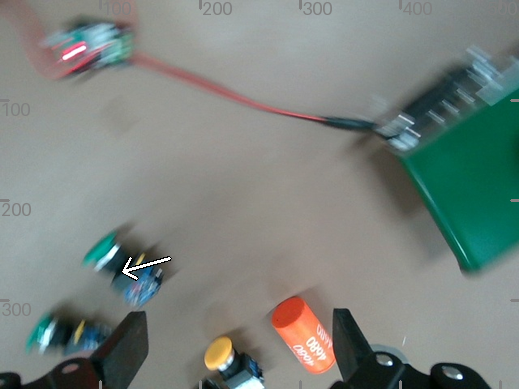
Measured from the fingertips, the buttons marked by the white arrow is 20.8 cm away.
